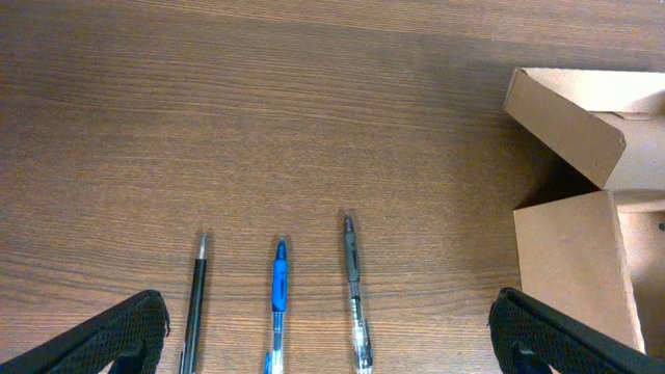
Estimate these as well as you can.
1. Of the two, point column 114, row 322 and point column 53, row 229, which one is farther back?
point column 53, row 229
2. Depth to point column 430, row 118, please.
about 32.7 centimetres
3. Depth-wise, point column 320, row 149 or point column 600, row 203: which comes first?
point column 600, row 203
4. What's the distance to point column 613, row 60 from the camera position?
about 36.1 centimetres
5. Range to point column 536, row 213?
about 28.3 centimetres
